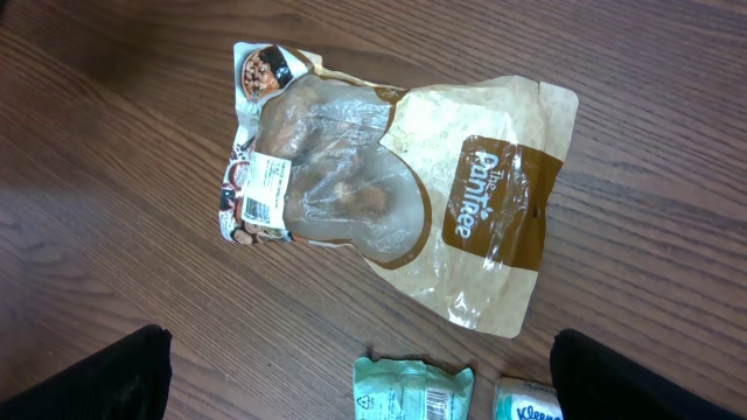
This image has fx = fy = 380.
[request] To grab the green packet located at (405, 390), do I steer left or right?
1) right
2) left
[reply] 1
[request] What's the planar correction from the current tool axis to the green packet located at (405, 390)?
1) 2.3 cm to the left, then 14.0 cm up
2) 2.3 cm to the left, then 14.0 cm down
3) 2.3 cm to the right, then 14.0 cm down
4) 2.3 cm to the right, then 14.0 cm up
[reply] 3
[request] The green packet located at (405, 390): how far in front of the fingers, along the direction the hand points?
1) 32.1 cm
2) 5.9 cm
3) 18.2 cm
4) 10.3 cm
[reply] 4
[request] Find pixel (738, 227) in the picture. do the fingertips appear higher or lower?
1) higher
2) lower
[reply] 2
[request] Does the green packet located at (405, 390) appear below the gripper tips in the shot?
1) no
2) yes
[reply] 2
